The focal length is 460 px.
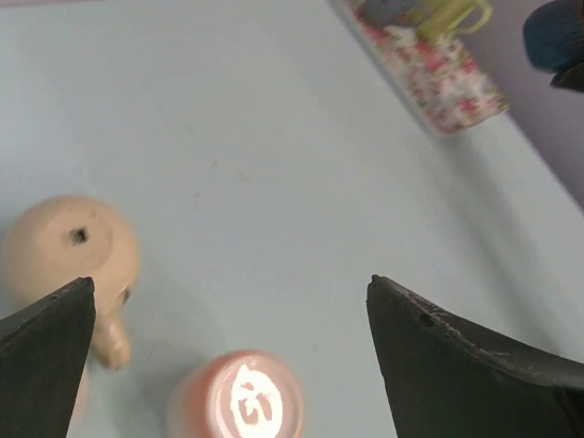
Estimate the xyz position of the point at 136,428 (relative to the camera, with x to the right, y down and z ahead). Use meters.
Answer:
(-0.123, 0.167, 0.346)

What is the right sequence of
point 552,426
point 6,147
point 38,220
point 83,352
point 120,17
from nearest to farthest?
point 552,426 → point 83,352 → point 38,220 → point 6,147 → point 120,17

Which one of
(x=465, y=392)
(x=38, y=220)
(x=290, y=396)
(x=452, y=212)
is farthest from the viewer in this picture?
(x=452, y=212)

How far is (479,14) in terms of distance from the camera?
804 millimetres

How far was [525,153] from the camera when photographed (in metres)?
0.812

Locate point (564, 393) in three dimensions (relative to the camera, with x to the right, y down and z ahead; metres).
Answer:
(0.037, 0.024, 0.067)

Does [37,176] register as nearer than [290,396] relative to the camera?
No

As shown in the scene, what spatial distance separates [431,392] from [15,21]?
1.764 feet

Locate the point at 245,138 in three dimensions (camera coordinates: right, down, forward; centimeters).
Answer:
(-5.5, -9.4, 53.4)

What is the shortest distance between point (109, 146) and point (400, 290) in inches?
15.35

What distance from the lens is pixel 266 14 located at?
65.8cm

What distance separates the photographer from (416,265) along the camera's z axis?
57.2cm

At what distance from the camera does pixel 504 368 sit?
81 mm

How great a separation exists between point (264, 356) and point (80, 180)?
24.0 cm

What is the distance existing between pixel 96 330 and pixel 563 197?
77.1 cm

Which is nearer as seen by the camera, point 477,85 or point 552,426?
point 552,426

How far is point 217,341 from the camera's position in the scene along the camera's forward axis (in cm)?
41.1

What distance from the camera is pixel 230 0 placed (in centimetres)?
63.4

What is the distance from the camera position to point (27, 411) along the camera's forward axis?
3.55 inches

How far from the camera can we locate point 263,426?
0.310m

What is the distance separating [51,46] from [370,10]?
1.614ft

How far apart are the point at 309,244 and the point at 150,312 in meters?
0.193

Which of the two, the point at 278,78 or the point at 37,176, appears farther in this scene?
the point at 278,78
